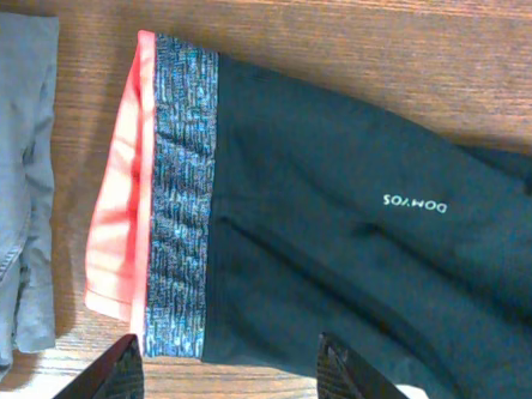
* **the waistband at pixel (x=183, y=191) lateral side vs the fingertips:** Left
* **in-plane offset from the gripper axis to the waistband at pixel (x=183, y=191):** 3.0 centimeters to the left; 2.2 centimeters down
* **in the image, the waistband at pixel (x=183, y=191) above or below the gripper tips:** Above
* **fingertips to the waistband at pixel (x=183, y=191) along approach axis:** 15.7 centimeters
